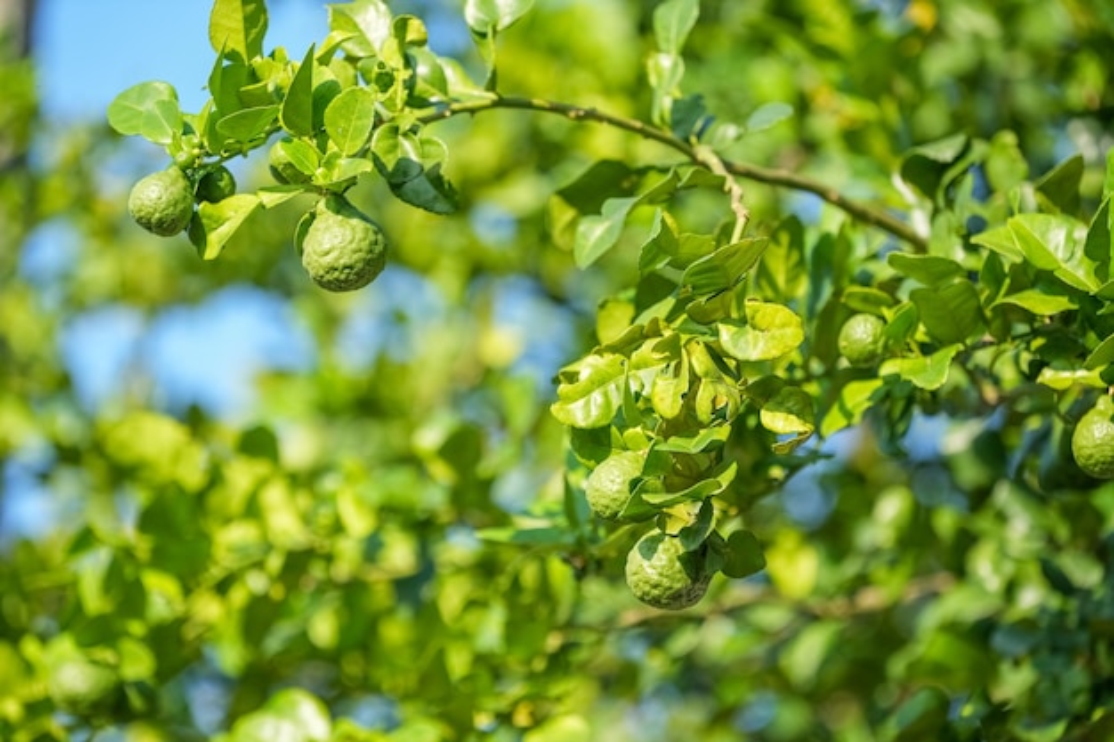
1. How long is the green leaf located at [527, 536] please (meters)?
Approximately 0.06 metres.
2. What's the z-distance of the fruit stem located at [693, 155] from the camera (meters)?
Approximately 1.20 metres.
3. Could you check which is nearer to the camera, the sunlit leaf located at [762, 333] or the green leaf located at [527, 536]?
The sunlit leaf.
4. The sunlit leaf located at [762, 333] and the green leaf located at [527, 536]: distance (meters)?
Approximately 0.28 metres.
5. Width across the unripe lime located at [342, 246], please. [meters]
Approximately 0.04 metres.
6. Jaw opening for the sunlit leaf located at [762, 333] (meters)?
Approximately 0.03 metres.
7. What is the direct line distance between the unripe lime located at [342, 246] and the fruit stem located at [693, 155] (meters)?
Approximately 0.24 metres.
